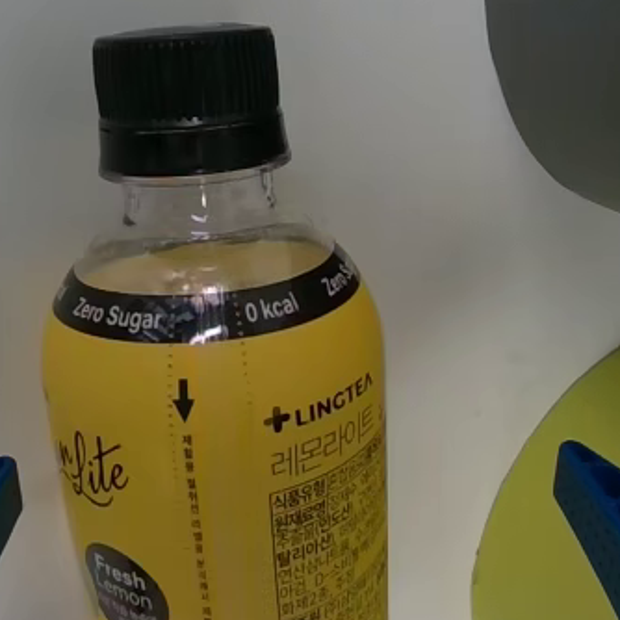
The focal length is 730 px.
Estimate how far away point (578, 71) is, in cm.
17.1
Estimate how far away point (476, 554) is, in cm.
25.3
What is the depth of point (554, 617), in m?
0.222
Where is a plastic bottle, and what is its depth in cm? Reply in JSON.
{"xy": [229, 539], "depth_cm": 11.5}
